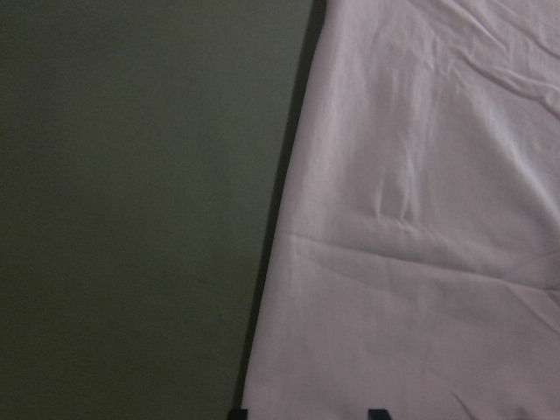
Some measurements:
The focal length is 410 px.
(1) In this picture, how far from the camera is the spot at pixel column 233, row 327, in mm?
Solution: Around 185 mm.
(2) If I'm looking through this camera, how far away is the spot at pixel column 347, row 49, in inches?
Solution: Around 8.5 in.
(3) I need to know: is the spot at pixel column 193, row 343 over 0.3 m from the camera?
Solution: No.
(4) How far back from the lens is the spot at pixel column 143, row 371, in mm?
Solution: Around 174 mm.
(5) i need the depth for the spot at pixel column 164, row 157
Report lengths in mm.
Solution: Around 187 mm.
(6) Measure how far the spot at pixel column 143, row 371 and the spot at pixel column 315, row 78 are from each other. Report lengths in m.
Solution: Around 0.162 m.
